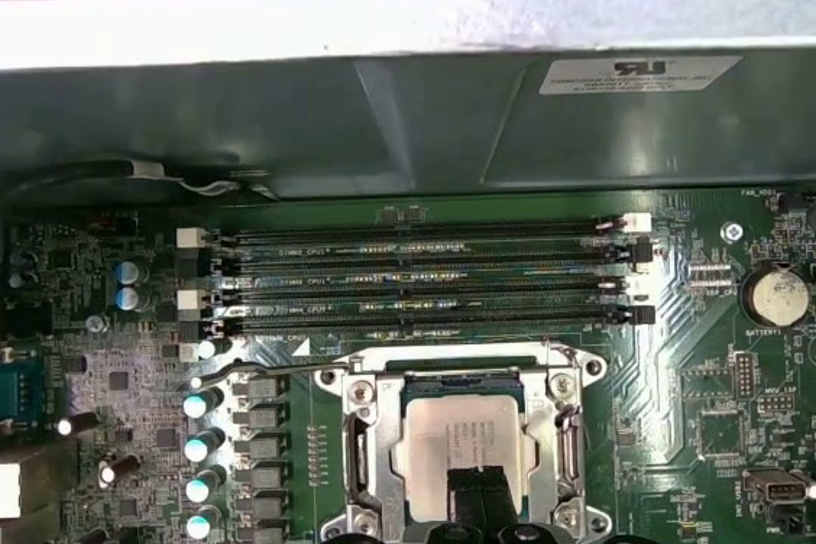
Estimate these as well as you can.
the round coin battery width across: 2.4 centimetres
front-most of the computer case, the cpu cover: The computer case
the round coin battery depth value: 20.0 centimetres
